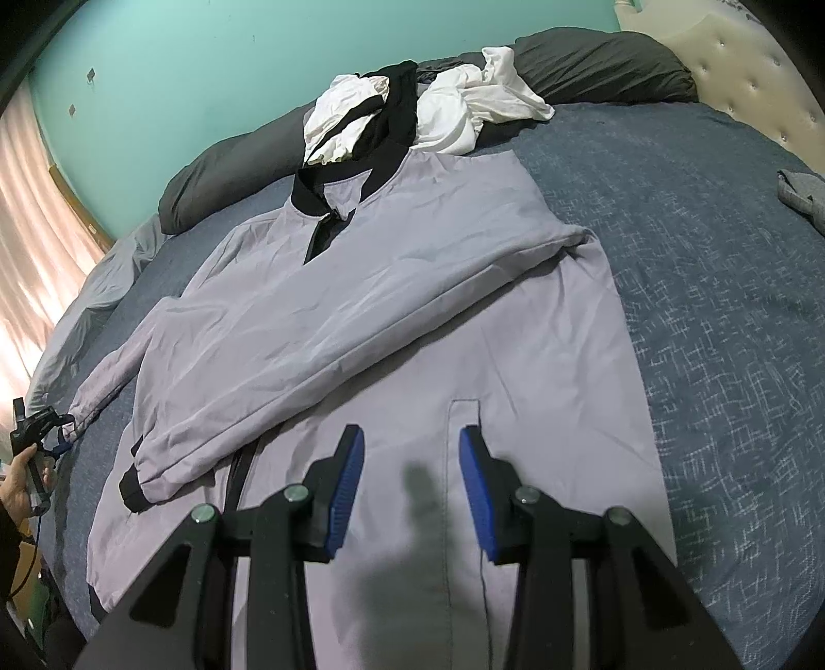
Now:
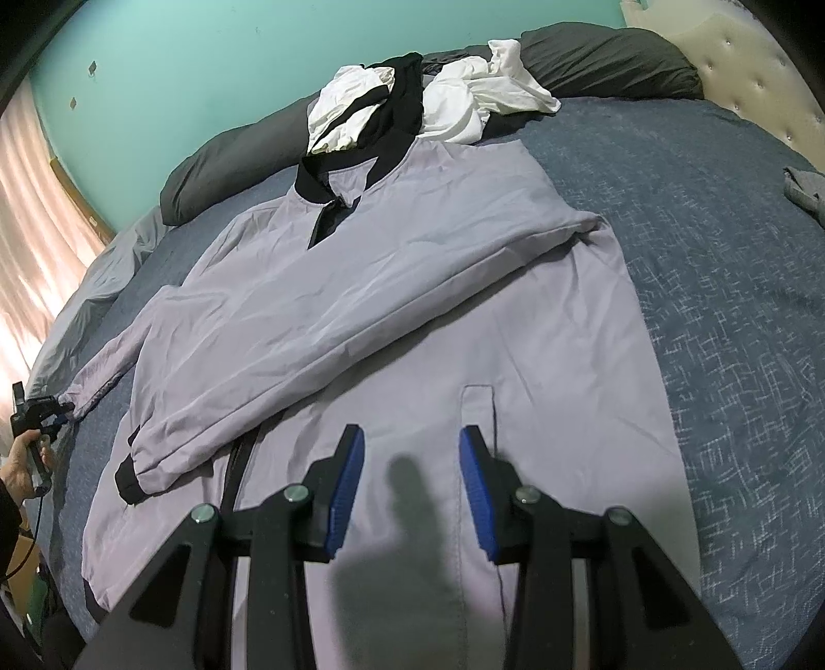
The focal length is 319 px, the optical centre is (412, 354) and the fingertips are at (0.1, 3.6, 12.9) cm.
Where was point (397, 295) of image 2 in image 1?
[389, 312]
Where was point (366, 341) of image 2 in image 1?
[358, 358]
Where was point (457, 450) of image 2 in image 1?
[444, 461]
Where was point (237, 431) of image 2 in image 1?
[238, 443]
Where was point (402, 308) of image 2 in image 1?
[394, 326]
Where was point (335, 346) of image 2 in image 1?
[329, 363]
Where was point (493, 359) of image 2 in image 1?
[480, 374]
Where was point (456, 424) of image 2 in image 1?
[443, 436]
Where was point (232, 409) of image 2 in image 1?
[233, 422]
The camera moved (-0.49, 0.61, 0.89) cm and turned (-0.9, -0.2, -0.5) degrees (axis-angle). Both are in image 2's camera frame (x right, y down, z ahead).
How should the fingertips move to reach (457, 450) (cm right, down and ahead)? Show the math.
Match in image 1: (444, 461)
Lens distortion: small
Without the rotation = (444, 461) rotated by (0.9, 0.2, 0.5) degrees = (444, 456)
Disparity in x = 444 - 457 = -13 px
Pixels from centre = 444 - 412 = 32 px
Depth = (focal length × move right - pixels from centre × move ahead) / disparity = (319 × (-0.49) - 32 × 0.89) / (-13) = (-156.31 - 28.48) / (-13) = -184.79 / (-13) = 14.2 cm
Right of the camera ≈ 2.1 cm
Down from the camera ≈ 4.4 cm
From the fingertips = (right, down, depth) - fingertips = (2.1, 4.4, 14.2) - (0.1, 3.6, 12.9) = (2.0, 0.8, 1.3) cm
Between the fingers? maybe
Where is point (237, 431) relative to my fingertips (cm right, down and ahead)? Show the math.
Match in image 1: (238, 443)
Lens distortion: too large to triangulate
Estimated depth ≈ 17.4 cm
Right of the camera ≈ -10.9 cm
Down from the camera ≈ 4.8 cm
From the fingertips = (right, down, depth) - fingertips = (-10.9, 4.8, 17.4) - (0.1, 3.6, 12.9) = (-11.0, 1.2, 4.5) cm
Between the fingers? no
